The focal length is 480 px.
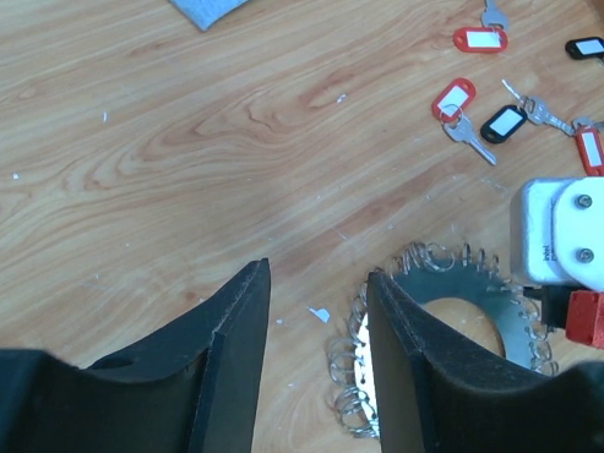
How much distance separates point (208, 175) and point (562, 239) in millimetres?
220

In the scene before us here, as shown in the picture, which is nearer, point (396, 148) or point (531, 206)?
point (531, 206)

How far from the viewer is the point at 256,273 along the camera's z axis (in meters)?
0.133

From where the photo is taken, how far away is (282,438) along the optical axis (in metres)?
0.295

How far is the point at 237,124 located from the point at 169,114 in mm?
45

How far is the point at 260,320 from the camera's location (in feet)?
0.420

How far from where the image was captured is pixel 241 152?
329mm

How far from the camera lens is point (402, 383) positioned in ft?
0.268

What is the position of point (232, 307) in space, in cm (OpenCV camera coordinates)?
(-1.5, 1.8, 10.5)

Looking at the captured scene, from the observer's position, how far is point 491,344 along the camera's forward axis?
0.341 metres

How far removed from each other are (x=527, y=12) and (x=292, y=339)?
35.9 centimetres

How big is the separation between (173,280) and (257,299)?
0.192 metres

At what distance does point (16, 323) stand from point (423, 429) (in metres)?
0.277

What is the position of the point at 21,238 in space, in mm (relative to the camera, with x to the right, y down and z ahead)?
(-165, 7, 285)

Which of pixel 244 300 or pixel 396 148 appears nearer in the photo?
pixel 244 300

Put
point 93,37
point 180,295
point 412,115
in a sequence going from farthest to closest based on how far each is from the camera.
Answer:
point 412,115, point 93,37, point 180,295

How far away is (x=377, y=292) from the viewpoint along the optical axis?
12.0cm

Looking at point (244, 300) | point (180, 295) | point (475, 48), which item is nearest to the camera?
point (244, 300)

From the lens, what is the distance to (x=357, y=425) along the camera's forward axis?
30.6 cm

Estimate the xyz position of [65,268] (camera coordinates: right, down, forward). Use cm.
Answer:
(-14.0, 2.5, 28.7)

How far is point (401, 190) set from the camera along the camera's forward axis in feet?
1.152

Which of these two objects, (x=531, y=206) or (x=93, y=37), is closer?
(x=531, y=206)

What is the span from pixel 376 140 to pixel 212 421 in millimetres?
305
